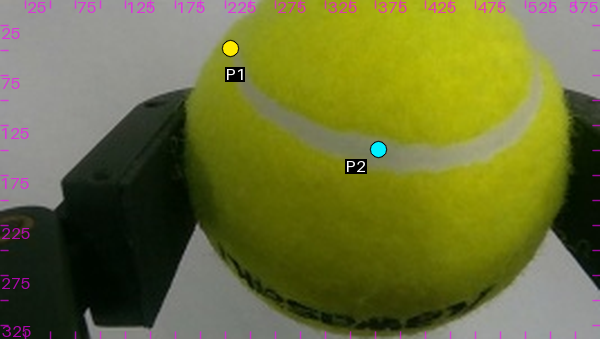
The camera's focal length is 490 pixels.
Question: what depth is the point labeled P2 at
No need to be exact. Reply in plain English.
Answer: I'd say 67 mm.

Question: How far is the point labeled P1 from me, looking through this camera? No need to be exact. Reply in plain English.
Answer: 82 mm or so.

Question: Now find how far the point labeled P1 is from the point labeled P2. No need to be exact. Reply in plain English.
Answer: approx 33 mm

